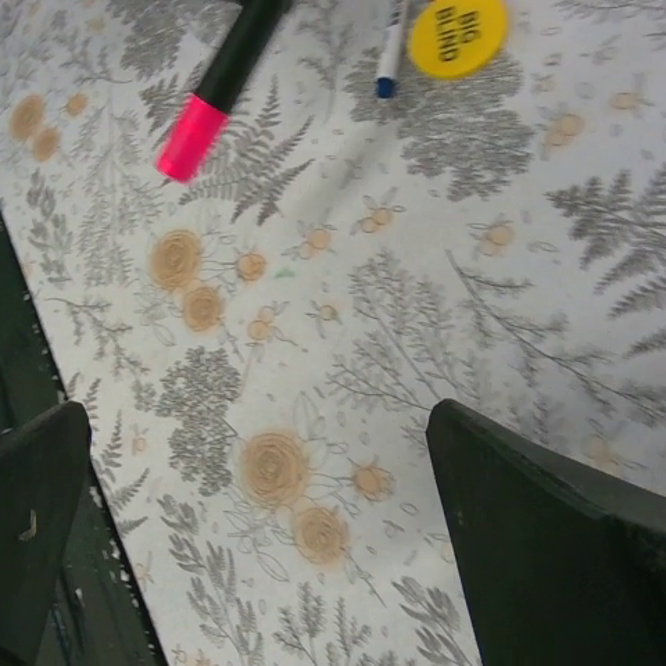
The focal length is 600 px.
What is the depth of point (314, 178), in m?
0.343
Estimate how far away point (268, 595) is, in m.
0.307
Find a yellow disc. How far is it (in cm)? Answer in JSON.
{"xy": [469, 31], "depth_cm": 30.9}
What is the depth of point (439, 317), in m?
0.293
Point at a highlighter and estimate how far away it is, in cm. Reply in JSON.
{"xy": [204, 117], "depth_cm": 22.2}
